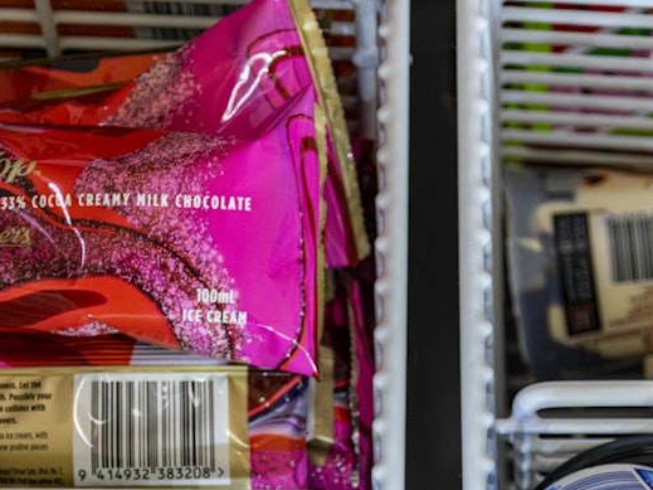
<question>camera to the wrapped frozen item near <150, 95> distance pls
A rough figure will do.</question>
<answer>Approximately 41 cm.</answer>
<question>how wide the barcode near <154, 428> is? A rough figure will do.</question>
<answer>It's about 3 cm across.</answer>
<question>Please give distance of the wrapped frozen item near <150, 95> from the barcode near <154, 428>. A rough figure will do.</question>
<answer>It's about 8 cm.</answer>
